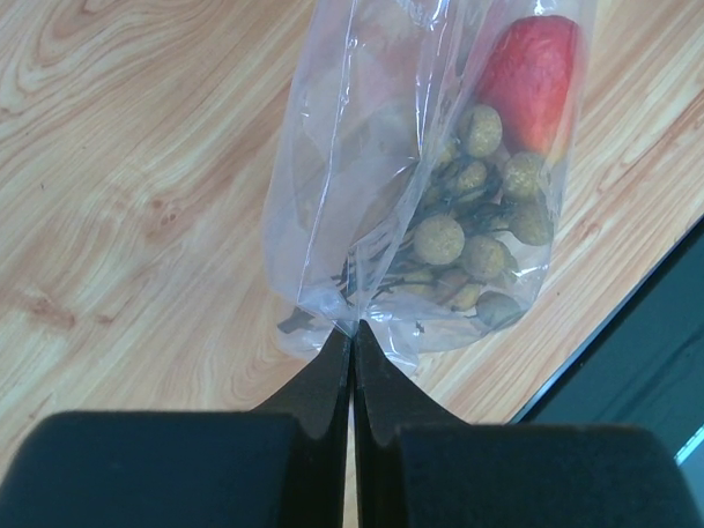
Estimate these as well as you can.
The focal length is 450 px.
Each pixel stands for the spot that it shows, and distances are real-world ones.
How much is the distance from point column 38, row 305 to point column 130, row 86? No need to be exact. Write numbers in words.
one hundred forty millimetres
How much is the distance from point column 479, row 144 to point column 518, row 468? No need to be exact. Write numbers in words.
two hundred eighty-one millimetres
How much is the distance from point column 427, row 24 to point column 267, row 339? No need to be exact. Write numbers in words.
two hundred twenty millimetres
